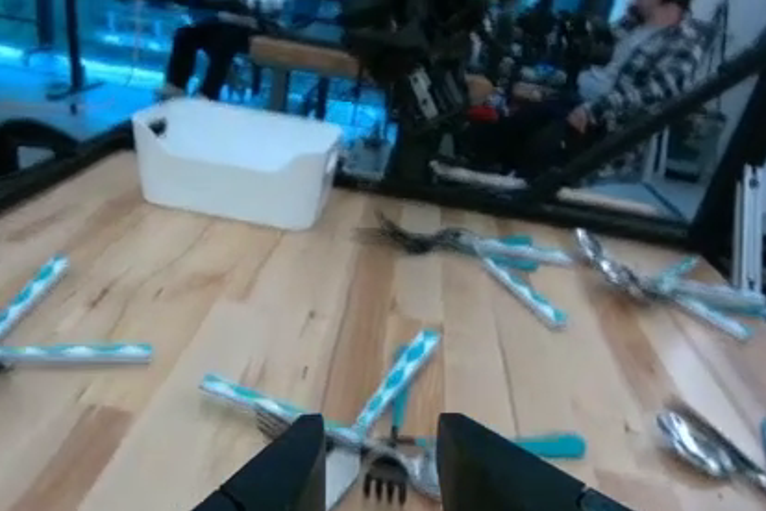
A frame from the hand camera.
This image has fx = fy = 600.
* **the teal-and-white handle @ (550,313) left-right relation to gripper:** right
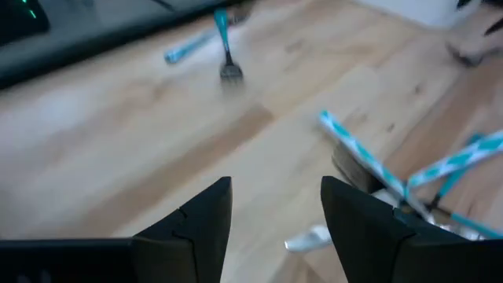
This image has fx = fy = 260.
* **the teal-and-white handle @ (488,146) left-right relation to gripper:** right
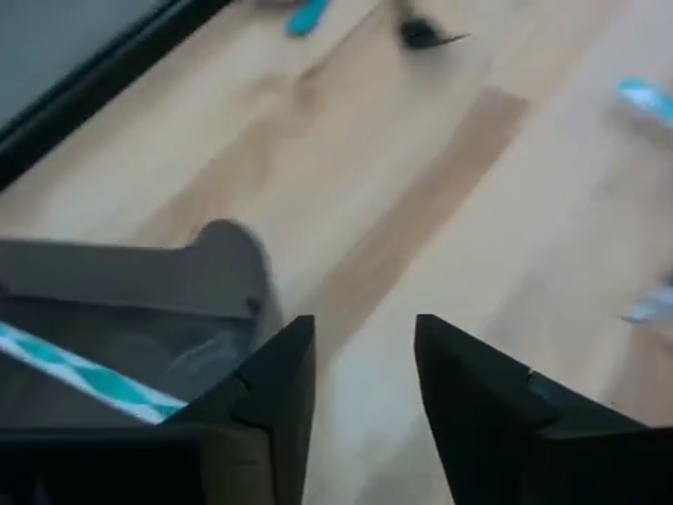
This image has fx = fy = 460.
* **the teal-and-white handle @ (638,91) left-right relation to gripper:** right
